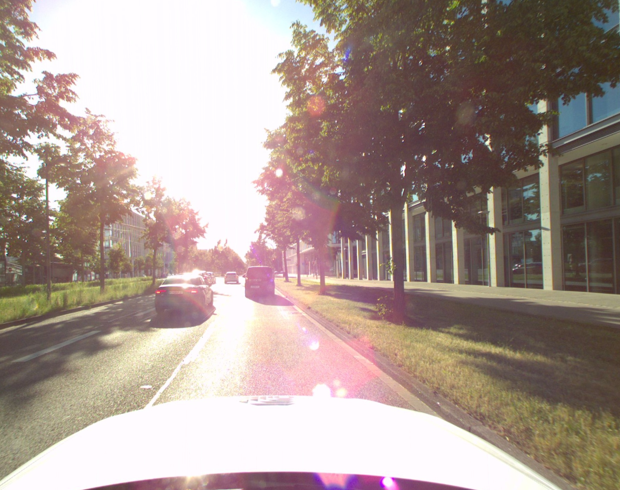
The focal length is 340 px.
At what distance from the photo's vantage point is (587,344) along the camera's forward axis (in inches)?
252

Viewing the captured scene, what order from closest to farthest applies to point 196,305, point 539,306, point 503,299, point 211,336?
point 211,336
point 196,305
point 539,306
point 503,299

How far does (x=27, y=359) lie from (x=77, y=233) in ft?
110

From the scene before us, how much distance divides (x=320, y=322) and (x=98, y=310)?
29.6 ft

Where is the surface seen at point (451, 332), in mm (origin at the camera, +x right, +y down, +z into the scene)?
(2910, 1848, 7485)

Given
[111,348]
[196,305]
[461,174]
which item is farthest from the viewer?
[196,305]

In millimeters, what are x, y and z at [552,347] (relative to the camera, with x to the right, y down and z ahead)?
(3982, 1721, 6185)

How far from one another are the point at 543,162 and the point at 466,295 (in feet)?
34.1

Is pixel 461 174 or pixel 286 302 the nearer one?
pixel 461 174

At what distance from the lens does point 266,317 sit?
10.2 meters

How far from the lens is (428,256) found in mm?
29704

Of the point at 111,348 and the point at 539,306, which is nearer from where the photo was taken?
the point at 111,348

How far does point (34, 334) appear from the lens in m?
7.16

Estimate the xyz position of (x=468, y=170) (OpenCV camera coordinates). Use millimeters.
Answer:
(3713, -1738, 8927)

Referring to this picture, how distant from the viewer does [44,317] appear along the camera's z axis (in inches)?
389

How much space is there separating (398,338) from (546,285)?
15.6 m

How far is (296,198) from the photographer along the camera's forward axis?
1942 cm

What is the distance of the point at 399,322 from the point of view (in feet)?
29.8

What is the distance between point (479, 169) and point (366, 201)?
1013cm

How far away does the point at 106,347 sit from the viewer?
5.96 metres

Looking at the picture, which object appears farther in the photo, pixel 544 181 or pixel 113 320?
pixel 544 181

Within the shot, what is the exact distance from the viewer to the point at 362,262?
4792 cm

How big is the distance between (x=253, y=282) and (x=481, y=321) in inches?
472
